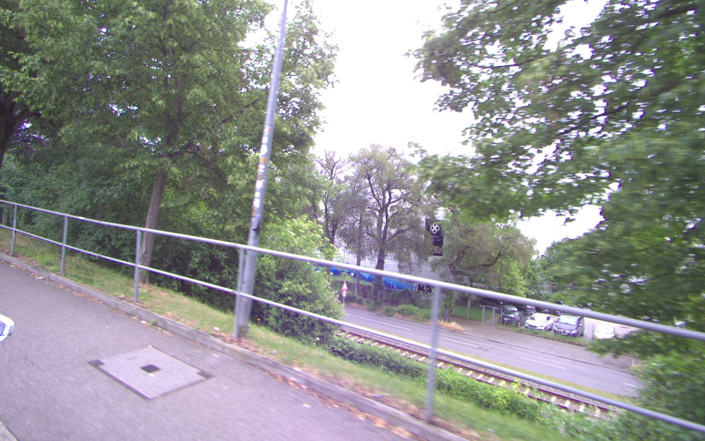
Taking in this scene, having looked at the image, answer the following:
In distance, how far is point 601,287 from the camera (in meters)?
3.26

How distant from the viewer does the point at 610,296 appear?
3221 millimetres

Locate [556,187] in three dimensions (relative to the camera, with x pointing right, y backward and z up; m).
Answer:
(2.28, -4.09, 0.46)

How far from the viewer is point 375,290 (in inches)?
1563

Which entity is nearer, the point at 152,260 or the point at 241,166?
the point at 241,166

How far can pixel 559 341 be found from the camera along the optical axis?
104 ft

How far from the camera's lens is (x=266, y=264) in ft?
30.5

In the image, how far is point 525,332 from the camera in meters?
33.8

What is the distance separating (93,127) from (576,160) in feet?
23.9

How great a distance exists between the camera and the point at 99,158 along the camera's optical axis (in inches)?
337

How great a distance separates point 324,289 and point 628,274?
361 inches

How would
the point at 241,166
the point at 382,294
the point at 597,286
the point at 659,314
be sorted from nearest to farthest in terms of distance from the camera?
the point at 597,286 < the point at 659,314 < the point at 241,166 < the point at 382,294

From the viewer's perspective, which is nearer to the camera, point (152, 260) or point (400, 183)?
point (152, 260)

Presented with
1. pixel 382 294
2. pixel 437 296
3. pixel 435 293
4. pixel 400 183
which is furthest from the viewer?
pixel 437 296

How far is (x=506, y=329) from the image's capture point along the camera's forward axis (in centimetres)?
3477

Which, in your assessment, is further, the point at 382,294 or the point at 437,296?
the point at 437,296

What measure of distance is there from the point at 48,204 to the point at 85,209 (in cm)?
305

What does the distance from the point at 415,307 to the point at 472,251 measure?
8300mm

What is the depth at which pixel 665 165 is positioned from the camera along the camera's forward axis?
234cm

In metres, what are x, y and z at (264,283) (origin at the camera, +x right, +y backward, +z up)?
(-2.40, -9.67, -1.36)

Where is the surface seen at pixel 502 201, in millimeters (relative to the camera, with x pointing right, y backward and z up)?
(1831, -4470, 337)

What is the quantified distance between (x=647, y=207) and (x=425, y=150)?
2.35 metres

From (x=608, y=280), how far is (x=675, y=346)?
4.01 feet
